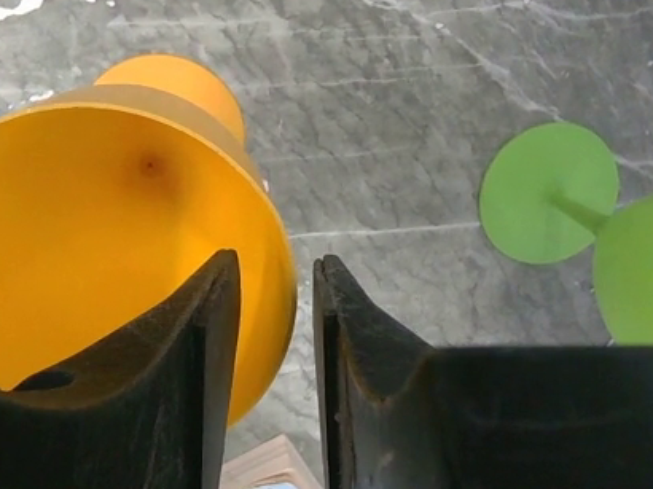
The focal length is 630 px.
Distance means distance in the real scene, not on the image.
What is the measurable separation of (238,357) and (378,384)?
0.088 metres

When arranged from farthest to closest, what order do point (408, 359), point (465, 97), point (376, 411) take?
point (465, 97) → point (408, 359) → point (376, 411)

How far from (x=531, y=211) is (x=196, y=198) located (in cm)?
18.3

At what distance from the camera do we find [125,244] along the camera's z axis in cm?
19.9

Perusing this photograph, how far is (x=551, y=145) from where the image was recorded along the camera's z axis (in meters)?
0.309

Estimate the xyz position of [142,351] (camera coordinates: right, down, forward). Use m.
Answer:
(-0.025, 0.014, 0.085)

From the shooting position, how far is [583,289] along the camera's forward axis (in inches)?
13.63

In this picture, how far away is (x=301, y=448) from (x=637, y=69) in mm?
262

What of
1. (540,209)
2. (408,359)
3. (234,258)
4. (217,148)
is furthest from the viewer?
(540,209)

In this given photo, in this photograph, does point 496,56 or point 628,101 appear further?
point 628,101

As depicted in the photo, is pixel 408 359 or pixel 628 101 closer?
pixel 408 359

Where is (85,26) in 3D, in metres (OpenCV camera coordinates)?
(-0.102, -0.092, 0.253)

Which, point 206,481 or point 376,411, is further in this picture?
point 206,481

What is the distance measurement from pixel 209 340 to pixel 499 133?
0.242m

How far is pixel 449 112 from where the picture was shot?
29.5 cm

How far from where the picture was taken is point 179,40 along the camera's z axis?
0.262 metres

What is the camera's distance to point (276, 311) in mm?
142

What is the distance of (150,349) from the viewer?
0.086 metres

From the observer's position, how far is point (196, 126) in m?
0.124

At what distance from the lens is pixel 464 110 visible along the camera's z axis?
11.67 inches

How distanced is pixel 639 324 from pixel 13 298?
0.601 feet

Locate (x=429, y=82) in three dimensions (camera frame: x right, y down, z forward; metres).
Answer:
(0.048, -0.076, 0.288)

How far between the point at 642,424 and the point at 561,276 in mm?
325
